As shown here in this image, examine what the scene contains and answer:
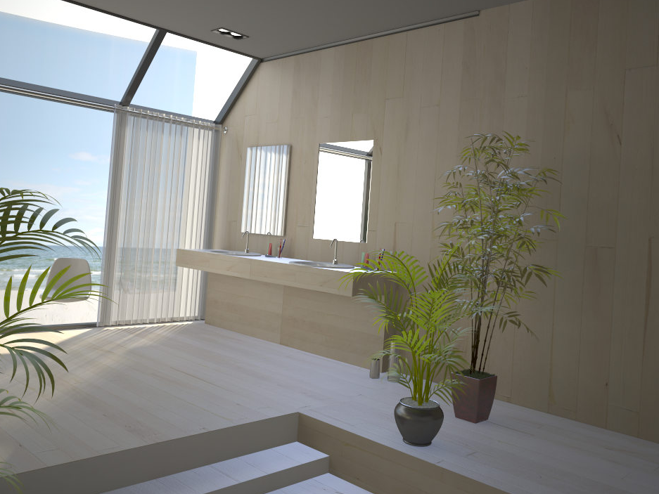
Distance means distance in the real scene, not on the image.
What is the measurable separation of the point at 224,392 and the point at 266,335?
1824 mm

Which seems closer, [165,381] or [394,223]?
[165,381]

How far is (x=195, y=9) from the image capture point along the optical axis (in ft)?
16.0

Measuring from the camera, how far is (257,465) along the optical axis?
3.33m

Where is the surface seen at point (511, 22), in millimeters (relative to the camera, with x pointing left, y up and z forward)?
(-1280, 1575, 4273)

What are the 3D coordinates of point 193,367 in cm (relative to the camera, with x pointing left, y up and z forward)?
(100, -88, 464)

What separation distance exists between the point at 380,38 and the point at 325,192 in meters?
1.41

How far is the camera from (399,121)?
4961mm

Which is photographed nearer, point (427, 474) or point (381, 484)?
point (427, 474)

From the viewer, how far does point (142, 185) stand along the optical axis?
19.7ft

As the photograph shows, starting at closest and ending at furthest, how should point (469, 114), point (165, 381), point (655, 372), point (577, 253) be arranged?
point (655, 372)
point (577, 253)
point (165, 381)
point (469, 114)

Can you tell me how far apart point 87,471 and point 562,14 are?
382 cm

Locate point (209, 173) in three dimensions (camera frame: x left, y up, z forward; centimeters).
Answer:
(126, 77, 654)

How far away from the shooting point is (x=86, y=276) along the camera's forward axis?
17.8 feet

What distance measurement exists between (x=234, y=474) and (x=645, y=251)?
262 cm

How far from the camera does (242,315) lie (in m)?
6.12

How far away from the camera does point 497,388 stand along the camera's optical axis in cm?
432

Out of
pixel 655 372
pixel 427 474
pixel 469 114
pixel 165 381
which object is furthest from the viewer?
pixel 469 114

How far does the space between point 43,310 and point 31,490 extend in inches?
538

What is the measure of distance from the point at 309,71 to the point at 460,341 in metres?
2.85

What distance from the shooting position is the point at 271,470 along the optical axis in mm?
3278

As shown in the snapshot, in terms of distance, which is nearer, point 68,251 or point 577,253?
point 577,253

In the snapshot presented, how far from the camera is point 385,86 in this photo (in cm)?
507
